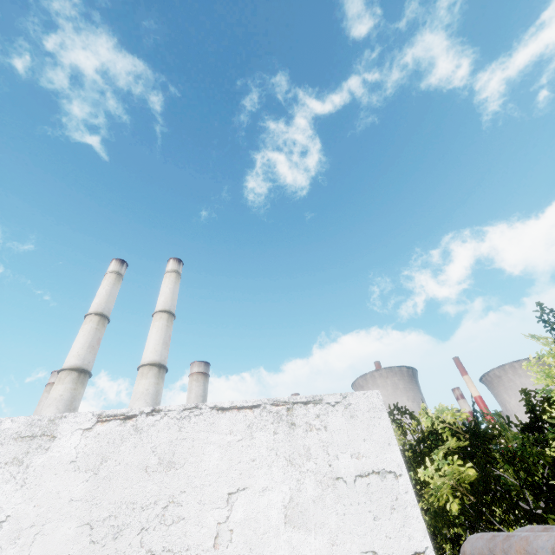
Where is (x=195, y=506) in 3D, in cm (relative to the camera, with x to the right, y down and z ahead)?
(-146, 409, 495)

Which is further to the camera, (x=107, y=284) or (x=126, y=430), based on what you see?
(x=107, y=284)

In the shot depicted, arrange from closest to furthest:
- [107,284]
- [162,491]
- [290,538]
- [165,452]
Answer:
1. [290,538]
2. [162,491]
3. [165,452]
4. [107,284]

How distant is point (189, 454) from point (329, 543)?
9.55 feet

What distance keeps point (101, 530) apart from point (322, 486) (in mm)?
3854

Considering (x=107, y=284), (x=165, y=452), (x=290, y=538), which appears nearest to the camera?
(x=290, y=538)

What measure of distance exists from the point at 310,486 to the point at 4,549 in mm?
5071

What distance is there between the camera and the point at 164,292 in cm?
3209

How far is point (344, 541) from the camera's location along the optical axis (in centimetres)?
477

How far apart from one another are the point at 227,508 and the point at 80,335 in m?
29.6

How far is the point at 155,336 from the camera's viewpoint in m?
28.1

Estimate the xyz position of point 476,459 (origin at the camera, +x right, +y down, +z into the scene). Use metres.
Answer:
(6.01, 5.48, 8.38)

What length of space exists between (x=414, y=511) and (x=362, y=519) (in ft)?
3.25

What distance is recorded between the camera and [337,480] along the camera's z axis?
5.35 metres

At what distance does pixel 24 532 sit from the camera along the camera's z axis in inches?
180

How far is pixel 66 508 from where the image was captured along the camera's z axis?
481 centimetres

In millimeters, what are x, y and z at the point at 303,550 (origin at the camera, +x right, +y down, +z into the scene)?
(430, 4588, 4668)

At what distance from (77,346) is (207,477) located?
2824cm

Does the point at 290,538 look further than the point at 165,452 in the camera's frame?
No

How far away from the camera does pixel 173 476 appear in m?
5.21

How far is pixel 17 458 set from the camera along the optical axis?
17.2ft

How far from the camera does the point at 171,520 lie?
15.8ft

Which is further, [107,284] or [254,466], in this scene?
[107,284]
